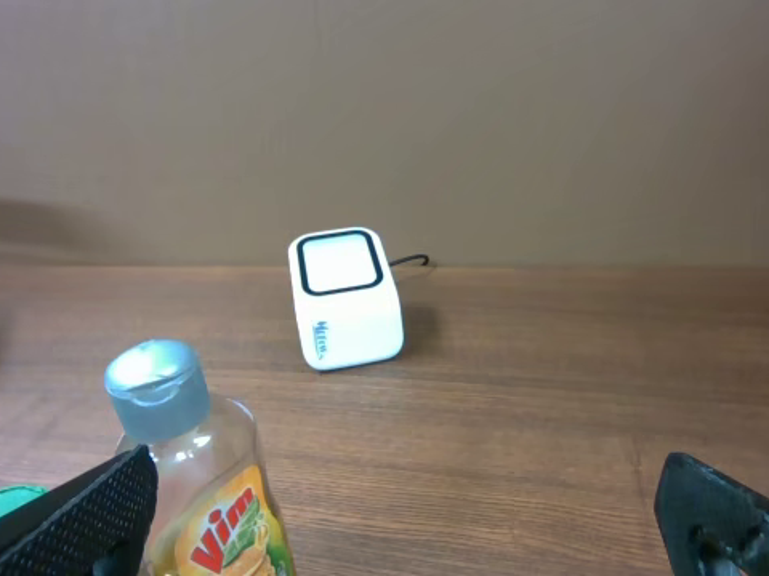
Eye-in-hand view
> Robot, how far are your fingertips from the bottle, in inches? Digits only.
5.2
